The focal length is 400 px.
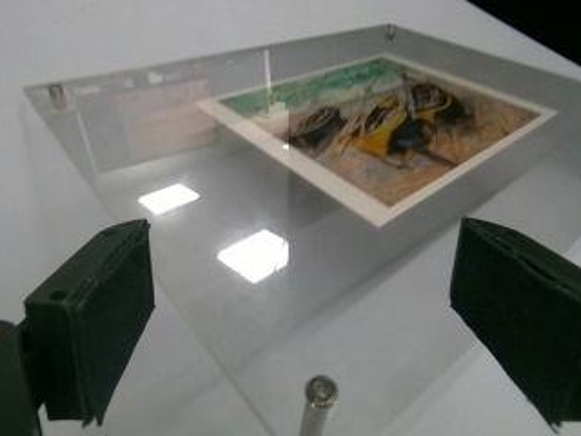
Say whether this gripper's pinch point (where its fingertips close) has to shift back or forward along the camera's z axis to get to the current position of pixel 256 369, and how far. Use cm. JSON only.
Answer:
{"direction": "forward", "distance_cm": 4.3}

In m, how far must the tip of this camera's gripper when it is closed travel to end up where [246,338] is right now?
0.07

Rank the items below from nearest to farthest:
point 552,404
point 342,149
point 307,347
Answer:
point 552,404, point 307,347, point 342,149

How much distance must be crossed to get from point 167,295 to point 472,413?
13.8cm

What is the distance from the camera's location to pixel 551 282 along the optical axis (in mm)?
73

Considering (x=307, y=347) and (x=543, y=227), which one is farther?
(x=543, y=227)

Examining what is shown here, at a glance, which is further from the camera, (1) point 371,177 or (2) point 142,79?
(2) point 142,79

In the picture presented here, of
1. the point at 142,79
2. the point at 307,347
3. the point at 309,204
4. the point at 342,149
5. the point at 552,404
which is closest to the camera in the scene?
the point at 552,404

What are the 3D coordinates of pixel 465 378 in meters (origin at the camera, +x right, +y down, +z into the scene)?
(0.077, 0.071, 0.180)

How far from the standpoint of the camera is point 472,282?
9.2 cm

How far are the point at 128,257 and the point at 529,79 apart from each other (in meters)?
0.44

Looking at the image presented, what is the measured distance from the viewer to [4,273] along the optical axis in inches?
6.00

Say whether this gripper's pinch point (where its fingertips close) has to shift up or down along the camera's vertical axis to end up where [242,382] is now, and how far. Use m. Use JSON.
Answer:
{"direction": "down", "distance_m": 0.057}

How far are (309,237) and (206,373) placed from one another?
0.09 metres

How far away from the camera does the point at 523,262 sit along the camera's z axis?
7.8 cm

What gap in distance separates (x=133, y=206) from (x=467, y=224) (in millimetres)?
152

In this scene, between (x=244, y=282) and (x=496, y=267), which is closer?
(x=496, y=267)

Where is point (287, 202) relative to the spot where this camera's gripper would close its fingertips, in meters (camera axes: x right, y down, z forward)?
(-0.003, -0.016, 0.104)

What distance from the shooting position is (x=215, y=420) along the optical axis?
141mm

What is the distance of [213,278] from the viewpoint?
0.18m

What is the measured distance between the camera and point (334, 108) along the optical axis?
22.8cm

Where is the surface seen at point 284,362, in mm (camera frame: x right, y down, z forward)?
(-3, 59, 162)

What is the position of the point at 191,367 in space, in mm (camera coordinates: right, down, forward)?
(-39, 58, 150)

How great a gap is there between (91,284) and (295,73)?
266mm

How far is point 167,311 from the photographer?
0.16 meters

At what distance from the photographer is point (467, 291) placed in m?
0.09
